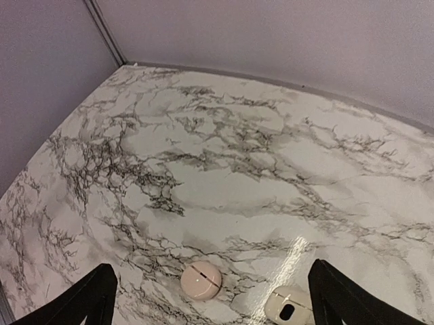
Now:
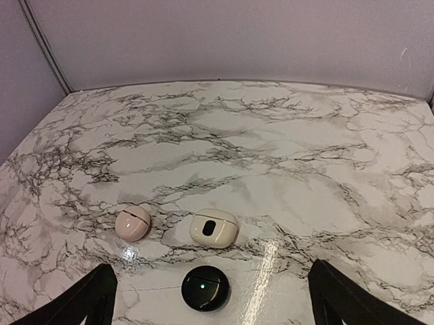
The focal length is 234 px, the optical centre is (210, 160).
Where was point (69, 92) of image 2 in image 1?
[122, 63]
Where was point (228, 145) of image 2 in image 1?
[316, 198]
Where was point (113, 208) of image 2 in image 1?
[177, 251]
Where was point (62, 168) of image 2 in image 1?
[113, 173]
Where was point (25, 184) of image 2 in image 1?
[69, 181]
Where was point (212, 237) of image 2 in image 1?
[288, 322]
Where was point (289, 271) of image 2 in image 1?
out of view
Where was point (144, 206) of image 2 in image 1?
[215, 258]
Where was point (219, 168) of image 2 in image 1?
[303, 228]
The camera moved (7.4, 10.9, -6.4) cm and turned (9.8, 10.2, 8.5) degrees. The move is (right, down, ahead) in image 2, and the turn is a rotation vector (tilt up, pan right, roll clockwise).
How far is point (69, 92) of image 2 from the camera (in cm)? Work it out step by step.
In image 1: (122, 63)
Lens distortion: too large to triangulate
Depth by eye ~ 80.8 cm
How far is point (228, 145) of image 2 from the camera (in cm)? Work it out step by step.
In image 1: (316, 198)
Lens distortion: too large to triangulate
Depth by eye ~ 36.9 cm
